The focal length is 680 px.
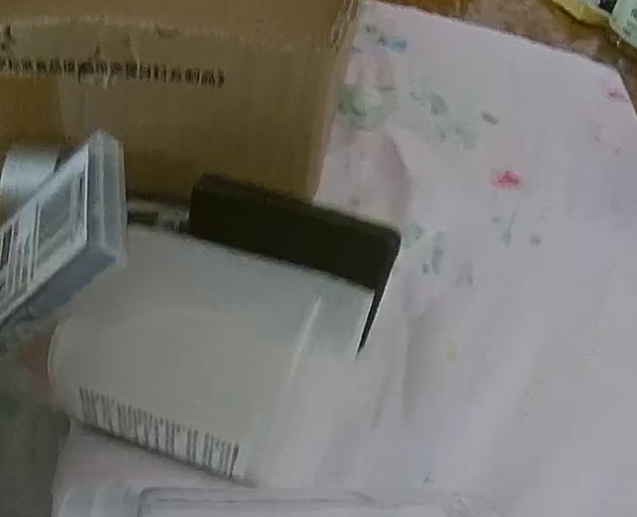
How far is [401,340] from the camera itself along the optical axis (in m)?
0.25

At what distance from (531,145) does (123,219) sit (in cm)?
25.3

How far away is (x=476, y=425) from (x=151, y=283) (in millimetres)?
119

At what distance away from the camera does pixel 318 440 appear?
0.592 feet

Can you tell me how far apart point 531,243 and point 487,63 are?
17.0 cm

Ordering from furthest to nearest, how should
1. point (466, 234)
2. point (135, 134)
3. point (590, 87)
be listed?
point (590, 87) → point (466, 234) → point (135, 134)

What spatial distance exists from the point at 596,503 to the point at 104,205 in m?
0.19

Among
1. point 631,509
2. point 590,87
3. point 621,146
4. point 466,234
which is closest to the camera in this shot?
point 631,509

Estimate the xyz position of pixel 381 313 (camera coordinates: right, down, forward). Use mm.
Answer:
(23, 20, 255)

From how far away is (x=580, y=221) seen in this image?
325 millimetres

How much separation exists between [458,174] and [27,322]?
218 mm

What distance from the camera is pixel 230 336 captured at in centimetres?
18.8

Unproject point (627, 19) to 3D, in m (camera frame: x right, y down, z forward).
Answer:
(0.248, -0.208, 0.500)

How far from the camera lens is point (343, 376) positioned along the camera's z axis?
0.19m

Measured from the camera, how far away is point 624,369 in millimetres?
261

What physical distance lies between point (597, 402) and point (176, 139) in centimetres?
18.7

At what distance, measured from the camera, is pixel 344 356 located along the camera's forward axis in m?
0.19

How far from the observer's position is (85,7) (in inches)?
14.59

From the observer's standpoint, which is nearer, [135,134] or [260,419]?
[260,419]

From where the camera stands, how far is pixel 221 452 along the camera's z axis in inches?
7.02

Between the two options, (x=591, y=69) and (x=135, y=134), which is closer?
(x=135, y=134)

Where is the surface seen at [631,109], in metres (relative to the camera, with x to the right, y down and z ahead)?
(0.214, -0.113, 0.435)
